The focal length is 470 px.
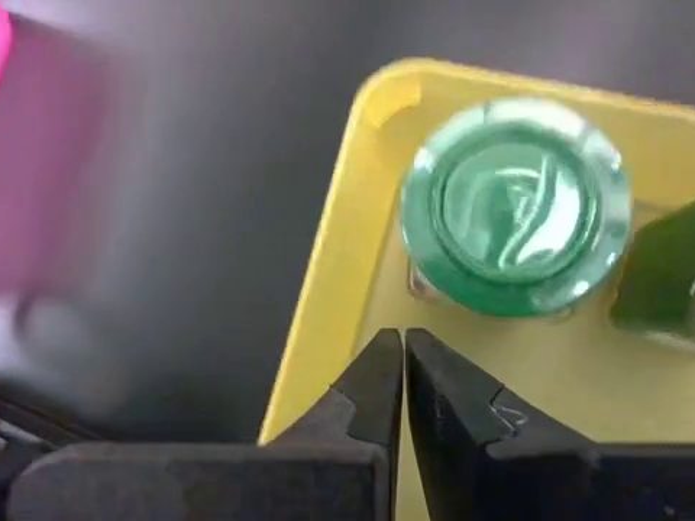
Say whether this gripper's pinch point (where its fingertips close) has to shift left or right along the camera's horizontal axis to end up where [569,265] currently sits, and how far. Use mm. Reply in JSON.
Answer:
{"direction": "right", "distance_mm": 30}

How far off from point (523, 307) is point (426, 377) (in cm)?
2.7

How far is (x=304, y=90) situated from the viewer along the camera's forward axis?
0.721 feet

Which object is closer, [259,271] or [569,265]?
[569,265]

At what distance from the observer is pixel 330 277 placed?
16.2cm

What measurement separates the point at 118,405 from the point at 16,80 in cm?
18.2

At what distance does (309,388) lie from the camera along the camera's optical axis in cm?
16.8

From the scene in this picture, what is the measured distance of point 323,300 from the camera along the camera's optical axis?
161mm

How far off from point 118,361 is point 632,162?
0.767 feet

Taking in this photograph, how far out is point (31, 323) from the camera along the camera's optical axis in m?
0.240

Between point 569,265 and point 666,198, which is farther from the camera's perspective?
point 666,198

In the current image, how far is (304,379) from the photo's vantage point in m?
0.162

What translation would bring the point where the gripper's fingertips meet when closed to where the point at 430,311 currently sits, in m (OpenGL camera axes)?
(0.022, -0.002, -0.089)

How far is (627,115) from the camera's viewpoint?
130 mm

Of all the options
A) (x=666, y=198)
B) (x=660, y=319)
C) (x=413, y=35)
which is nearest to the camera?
(x=660, y=319)

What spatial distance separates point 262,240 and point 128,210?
73 millimetres

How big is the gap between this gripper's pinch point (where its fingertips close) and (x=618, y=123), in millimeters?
93

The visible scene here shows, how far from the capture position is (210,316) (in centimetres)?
21.9

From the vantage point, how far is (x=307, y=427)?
0.204ft

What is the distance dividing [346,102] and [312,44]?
0.034m

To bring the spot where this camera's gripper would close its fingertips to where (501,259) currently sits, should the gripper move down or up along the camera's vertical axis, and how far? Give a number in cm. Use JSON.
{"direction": "up", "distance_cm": 2.0}

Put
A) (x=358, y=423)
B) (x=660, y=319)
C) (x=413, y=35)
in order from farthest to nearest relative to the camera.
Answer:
1. (x=413, y=35)
2. (x=660, y=319)
3. (x=358, y=423)

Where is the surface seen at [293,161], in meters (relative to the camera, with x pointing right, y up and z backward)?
(-0.025, 0.046, -0.218)

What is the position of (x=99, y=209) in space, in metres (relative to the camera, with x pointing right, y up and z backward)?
(-0.124, 0.026, -0.237)

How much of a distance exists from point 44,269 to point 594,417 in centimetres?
26.5

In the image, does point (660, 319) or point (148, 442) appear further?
point (148, 442)

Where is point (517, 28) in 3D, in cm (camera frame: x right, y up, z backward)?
(7.4, 10.1, -20.1)
